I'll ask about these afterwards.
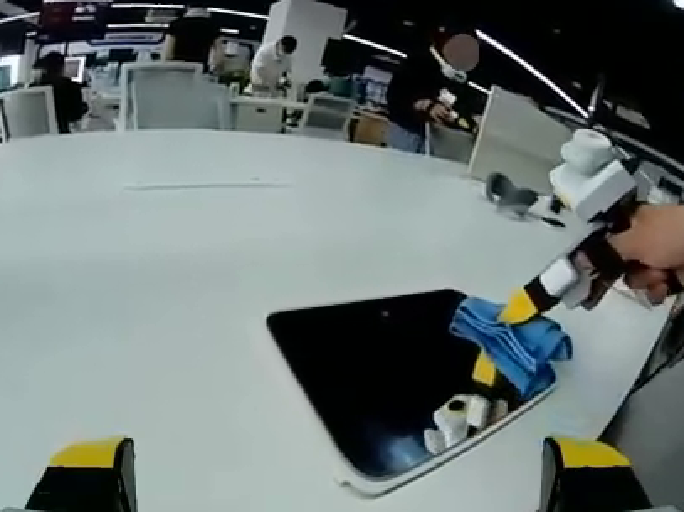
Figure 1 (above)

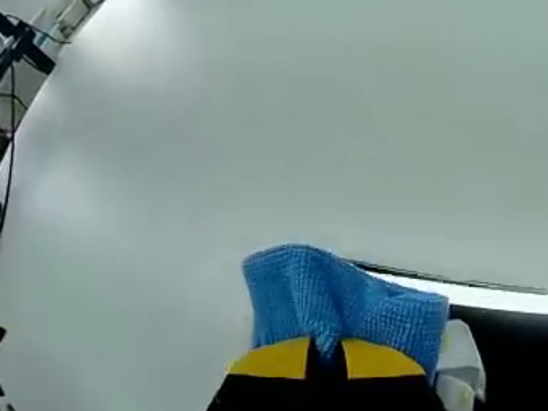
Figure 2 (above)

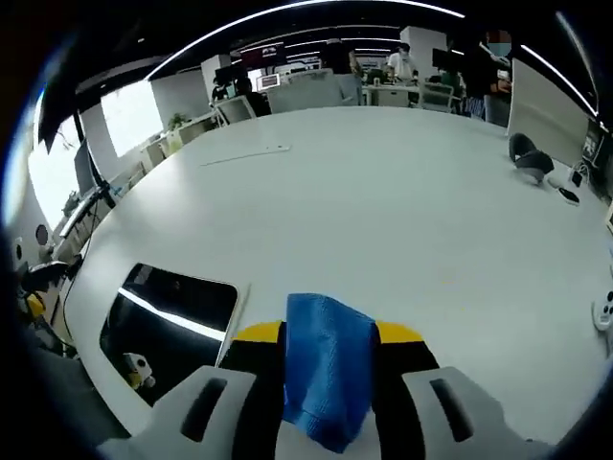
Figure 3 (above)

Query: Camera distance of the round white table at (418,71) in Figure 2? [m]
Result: 0.177 meters
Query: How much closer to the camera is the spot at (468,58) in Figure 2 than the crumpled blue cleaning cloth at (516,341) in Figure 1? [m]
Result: 0.117 meters
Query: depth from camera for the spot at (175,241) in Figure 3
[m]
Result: 0.250 meters
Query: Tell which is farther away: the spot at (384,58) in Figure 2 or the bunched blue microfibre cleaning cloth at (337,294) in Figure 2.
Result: The spot at (384,58) in Figure 2
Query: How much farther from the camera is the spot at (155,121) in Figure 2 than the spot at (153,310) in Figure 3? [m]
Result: 0.101 meters
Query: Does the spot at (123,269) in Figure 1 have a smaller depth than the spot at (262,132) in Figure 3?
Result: Yep
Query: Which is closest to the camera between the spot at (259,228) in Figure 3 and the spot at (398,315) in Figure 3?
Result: The spot at (398,315) in Figure 3
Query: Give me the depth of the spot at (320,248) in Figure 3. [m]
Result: 0.205 meters
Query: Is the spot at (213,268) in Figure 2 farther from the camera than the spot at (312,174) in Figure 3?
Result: Nope
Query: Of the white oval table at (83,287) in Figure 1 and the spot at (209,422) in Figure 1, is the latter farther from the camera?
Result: Nope
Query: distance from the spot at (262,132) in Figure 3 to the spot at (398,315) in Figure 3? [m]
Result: 0.678 meters
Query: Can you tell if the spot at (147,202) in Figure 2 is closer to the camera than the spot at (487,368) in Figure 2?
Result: Nope
